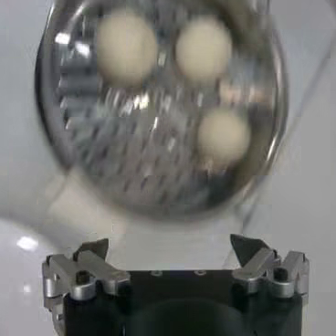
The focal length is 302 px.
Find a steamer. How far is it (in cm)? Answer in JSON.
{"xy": [82, 128], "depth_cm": 34.6}
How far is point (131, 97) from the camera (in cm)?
36.7
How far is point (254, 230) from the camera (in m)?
0.62
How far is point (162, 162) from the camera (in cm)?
39.2
